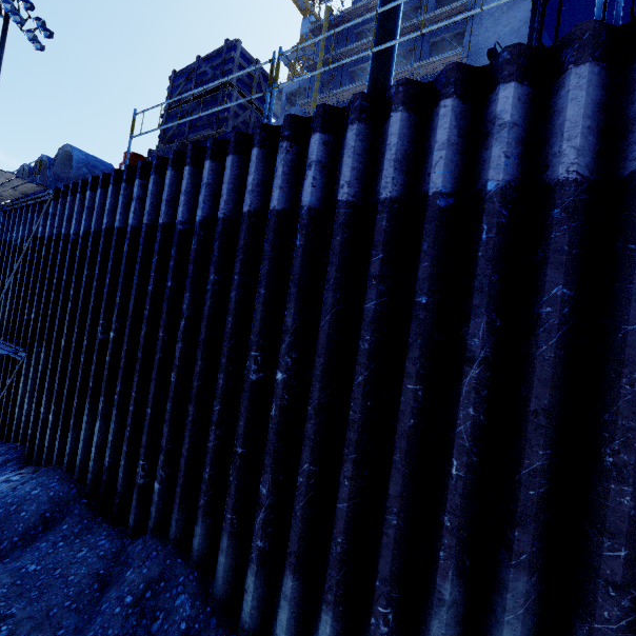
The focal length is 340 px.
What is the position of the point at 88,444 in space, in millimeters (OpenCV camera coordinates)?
(-4296, 2381, 6297)

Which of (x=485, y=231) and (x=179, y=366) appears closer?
(x=485, y=231)

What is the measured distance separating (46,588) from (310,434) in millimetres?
4260

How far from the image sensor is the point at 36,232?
899 cm

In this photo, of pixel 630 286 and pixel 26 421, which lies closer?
pixel 630 286

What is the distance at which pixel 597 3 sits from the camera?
293 cm

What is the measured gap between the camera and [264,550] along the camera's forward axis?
12.4 ft

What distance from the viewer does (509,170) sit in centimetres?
286

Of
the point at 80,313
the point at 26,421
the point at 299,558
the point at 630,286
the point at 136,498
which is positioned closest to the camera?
the point at 630,286

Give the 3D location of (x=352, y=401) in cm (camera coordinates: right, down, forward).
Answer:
(34, 84, 336)

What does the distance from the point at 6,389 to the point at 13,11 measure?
1913cm

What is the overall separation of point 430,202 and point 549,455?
7.57 ft

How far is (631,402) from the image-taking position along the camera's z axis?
2.24 m

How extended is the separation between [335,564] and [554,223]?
361 cm

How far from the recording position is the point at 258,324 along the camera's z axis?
4177 mm

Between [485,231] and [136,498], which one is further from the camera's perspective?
[136,498]

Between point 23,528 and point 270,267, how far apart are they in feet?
19.2

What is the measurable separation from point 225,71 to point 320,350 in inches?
248

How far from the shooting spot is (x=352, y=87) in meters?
31.7

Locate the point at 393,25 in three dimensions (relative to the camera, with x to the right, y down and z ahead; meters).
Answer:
(1.00, -3.88, 4.54)

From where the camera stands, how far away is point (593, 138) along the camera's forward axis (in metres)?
2.60

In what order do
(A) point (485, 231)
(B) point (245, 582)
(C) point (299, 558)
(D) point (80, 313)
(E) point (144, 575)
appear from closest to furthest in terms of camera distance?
(A) point (485, 231), (C) point (299, 558), (B) point (245, 582), (E) point (144, 575), (D) point (80, 313)

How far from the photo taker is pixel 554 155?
2.70m
